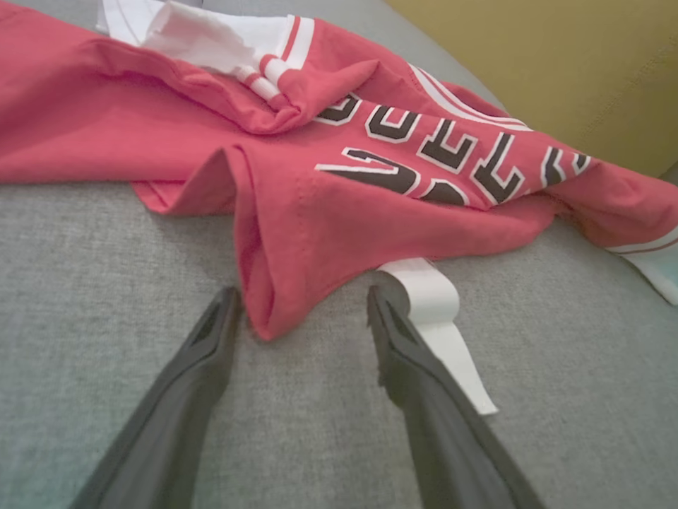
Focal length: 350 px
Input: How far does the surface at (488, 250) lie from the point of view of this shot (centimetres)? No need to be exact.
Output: It's roughly 17 centimeters from the lens.
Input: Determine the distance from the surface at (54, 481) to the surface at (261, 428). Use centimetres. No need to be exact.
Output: About 4 centimeters apart.
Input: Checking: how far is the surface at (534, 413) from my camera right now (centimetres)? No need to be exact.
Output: That's 13 centimeters.
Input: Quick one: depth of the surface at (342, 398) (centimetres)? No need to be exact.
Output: It's roughly 10 centimeters from the lens.
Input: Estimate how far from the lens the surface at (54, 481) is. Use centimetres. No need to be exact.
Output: It's about 6 centimeters away.
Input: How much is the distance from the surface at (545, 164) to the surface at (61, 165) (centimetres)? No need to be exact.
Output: Somewhere around 22 centimeters.
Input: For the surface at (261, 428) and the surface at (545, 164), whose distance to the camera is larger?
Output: The surface at (545, 164) sits farther back.
